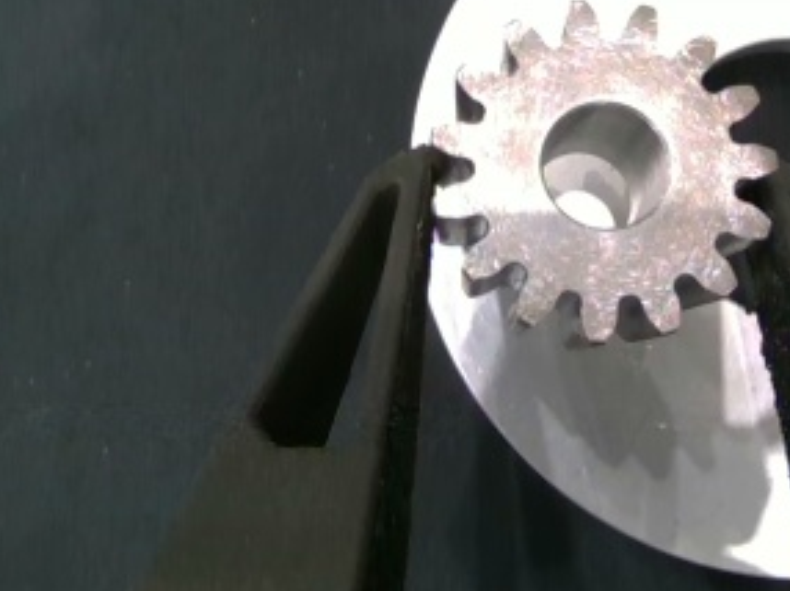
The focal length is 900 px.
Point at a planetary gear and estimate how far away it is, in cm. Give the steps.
Location: (551, 150)
Opposite edges: (459, 172), (769, 172)
Size in the image = 769 - 459 = 310 px
Physical size ~ 3.7 cm
Distance from the camera = focal length * physical size / size in the image = 900 * 3.7 / 310 = 10.7 cm
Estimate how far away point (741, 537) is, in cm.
15.1
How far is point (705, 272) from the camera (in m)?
0.105
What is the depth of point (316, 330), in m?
0.089
